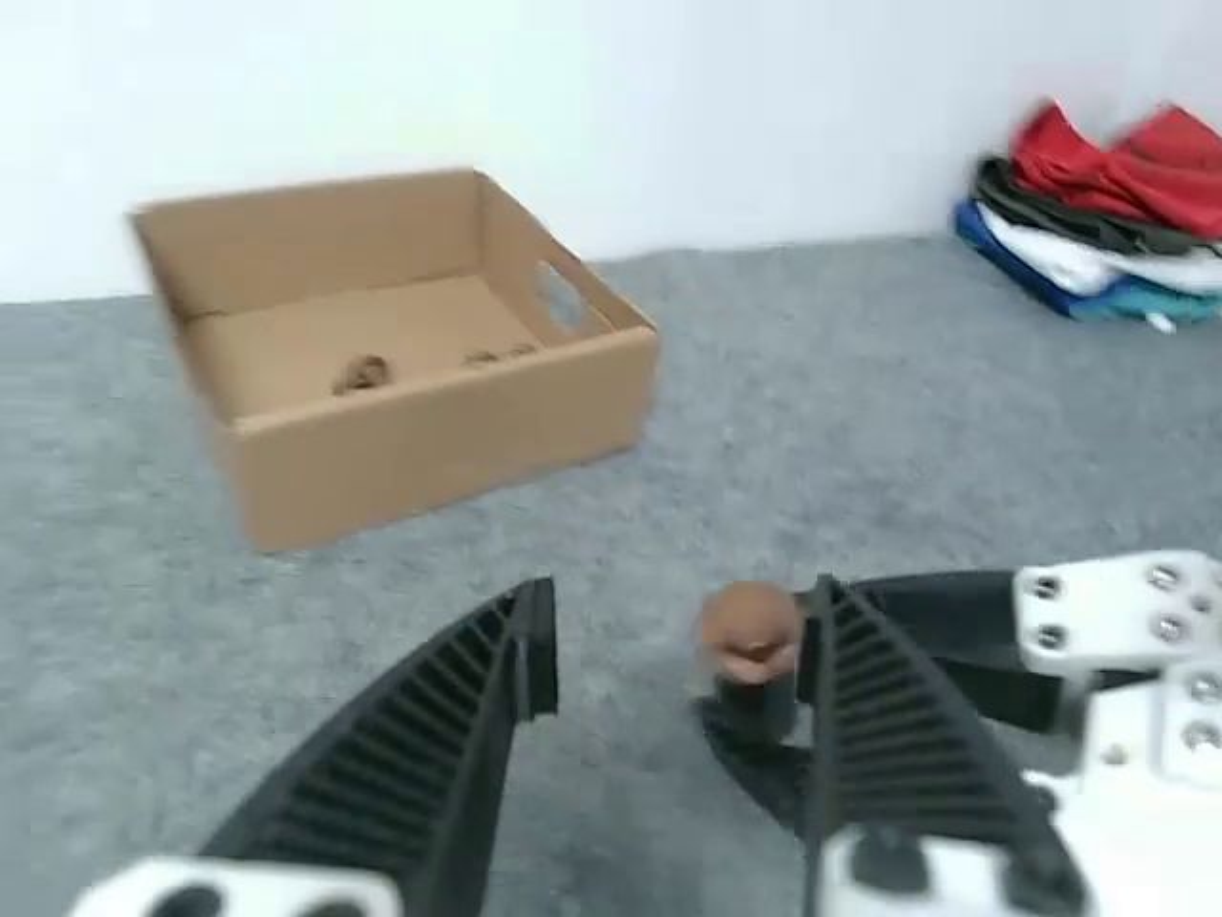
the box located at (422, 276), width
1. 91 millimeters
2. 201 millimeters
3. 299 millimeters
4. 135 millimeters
2.
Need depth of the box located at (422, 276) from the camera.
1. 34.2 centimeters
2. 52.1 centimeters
2.
